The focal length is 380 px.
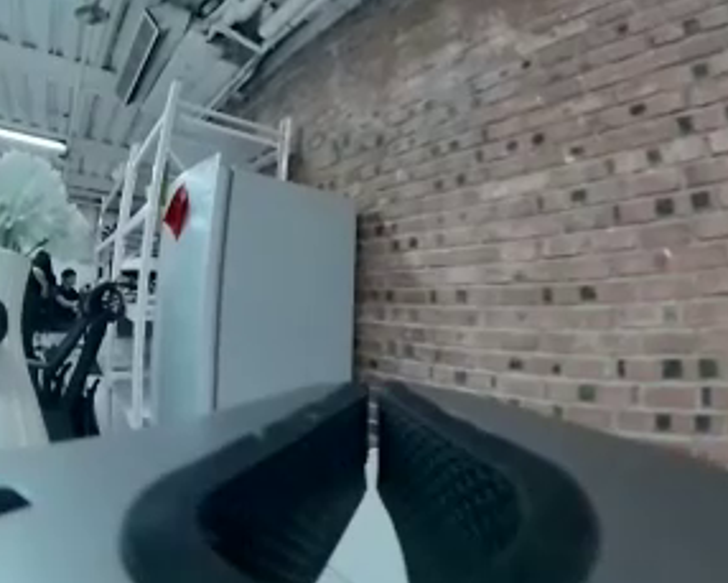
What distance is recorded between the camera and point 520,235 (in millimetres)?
971

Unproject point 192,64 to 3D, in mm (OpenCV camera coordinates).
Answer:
(-1144, -1405, 2066)

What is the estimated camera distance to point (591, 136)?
2.651ft

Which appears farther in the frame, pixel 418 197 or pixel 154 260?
pixel 154 260

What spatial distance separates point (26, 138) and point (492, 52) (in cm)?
489.6

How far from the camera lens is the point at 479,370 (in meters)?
1.073

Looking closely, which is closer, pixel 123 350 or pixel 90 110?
pixel 123 350

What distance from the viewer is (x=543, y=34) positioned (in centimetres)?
86.5

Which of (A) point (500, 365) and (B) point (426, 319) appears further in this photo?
(B) point (426, 319)

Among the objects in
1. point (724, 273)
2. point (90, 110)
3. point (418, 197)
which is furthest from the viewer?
point (90, 110)

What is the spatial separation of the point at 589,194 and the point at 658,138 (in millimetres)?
210

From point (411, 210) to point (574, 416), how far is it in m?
0.782

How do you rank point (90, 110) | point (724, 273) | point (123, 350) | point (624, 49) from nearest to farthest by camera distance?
point (724, 273), point (624, 49), point (123, 350), point (90, 110)

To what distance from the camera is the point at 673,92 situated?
647mm

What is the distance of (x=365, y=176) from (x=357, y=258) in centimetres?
31.8

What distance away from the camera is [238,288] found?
1.061 m

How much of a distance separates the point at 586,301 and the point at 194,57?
2.439 m

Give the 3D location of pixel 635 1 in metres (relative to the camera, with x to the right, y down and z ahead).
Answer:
(0.711, -0.699, 0.663)

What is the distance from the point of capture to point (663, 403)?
2.362 ft

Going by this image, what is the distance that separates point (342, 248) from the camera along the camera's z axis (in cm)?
132.1

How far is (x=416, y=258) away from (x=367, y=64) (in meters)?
0.886

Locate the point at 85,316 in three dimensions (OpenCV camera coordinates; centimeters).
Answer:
(-121.6, 16.8, 152.4)

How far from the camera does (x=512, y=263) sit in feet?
3.256
